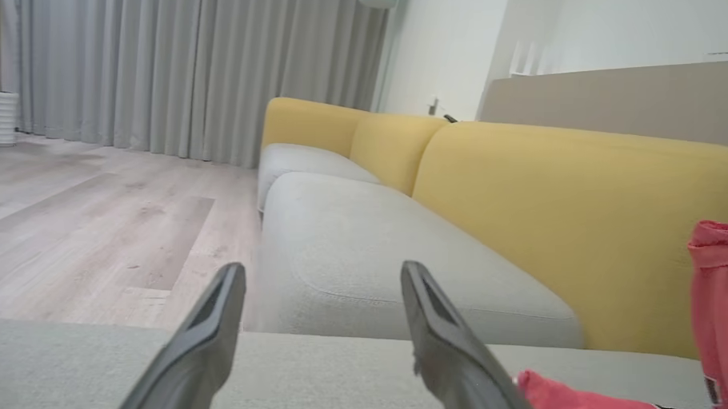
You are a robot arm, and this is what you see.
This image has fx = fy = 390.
From where the picture was taken, the spot at pixel (100, 80) is about 3.07 m away.
The distance from the spot at pixel (551, 293) to the spot at pixel (100, 80) is 3.61 m.
Between the spot at pixel (551, 293) and the spot at pixel (9, 224), the one that lies farther from the camera is the spot at pixel (9, 224).
Straight-line distance, the spot at pixel (142, 74) to the spot at pixel (9, 224): 2.25 m.
The camera sees the spot at pixel (149, 112) at a depth of 3.23 m.
